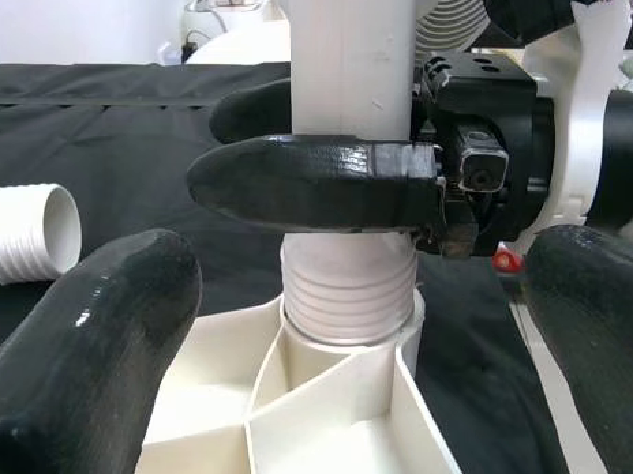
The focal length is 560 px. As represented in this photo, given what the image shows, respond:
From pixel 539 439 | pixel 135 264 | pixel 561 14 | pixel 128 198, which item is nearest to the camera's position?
pixel 135 264

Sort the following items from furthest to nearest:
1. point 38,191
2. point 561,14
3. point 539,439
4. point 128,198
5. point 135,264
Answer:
point 128,198, point 38,191, point 539,439, point 561,14, point 135,264

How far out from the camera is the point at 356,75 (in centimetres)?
14.1

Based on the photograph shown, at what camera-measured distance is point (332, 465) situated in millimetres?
187

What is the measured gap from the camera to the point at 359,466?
0.187m

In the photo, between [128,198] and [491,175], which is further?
[128,198]

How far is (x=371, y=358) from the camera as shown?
191 mm

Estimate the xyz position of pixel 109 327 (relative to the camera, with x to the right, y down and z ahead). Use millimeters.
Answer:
(-25, 11, 67)

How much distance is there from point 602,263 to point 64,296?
7.4 cm

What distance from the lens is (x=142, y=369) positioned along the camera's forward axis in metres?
0.075

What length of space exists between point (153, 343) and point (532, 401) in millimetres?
182

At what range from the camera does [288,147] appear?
136 millimetres

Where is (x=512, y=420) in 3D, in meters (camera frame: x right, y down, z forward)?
(0.073, 0.069, 0.209)

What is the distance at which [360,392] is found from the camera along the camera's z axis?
0.638 ft

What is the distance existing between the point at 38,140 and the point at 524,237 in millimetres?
422

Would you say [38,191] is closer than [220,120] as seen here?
No

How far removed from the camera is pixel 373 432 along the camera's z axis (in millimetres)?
197

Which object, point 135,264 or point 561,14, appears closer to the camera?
point 135,264

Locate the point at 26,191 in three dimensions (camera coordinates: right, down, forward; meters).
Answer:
(-0.149, -0.024, 0.282)

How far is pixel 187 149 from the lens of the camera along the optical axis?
43.3 centimetres

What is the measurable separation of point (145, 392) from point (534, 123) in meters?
0.123

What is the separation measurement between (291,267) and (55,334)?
0.414ft

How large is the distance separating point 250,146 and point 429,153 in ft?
0.149
